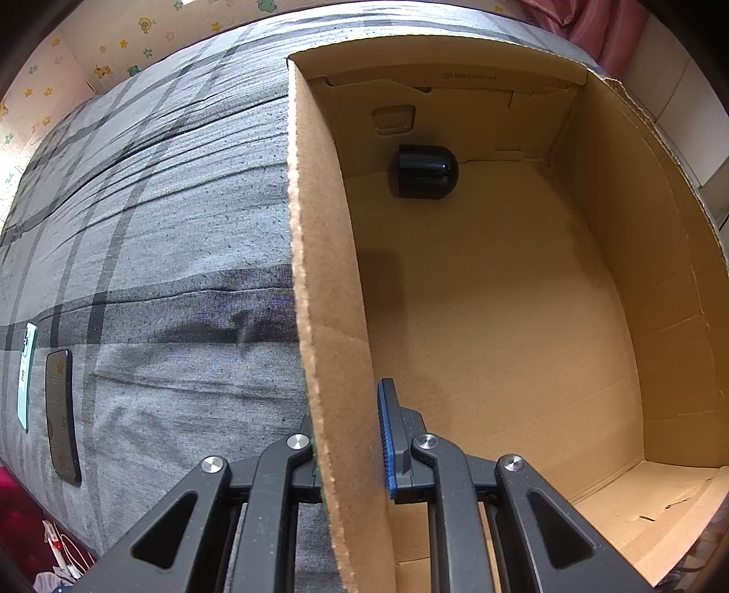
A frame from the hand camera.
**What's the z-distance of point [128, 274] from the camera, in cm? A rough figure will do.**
20

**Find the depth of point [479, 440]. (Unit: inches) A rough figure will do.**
6

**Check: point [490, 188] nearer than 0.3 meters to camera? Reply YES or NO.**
YES.

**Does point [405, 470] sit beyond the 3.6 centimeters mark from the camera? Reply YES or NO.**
YES.

